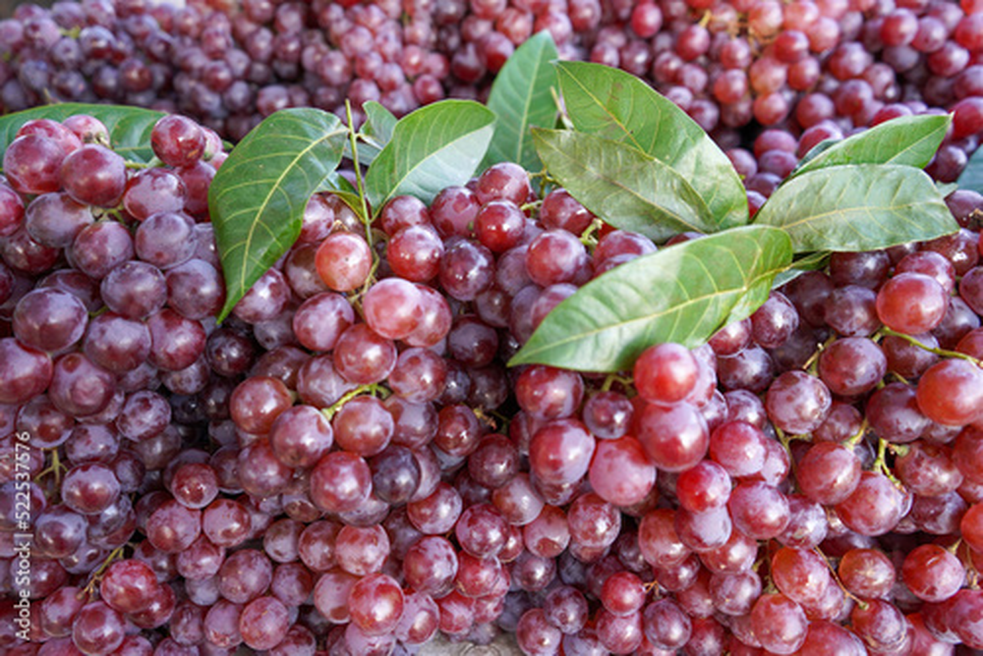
estimated width of the grape @ (50, 321):
2.1 cm
the green leaf @ (661, 301) depth estimate:
23.7 cm
nearer item, the grape stem @ (358, 171) vs the grape @ (50, 321):
the grape
length of the green leaf @ (661, 301):
8.5 cm
the grape stem @ (358, 171) measured length:
4.8 cm
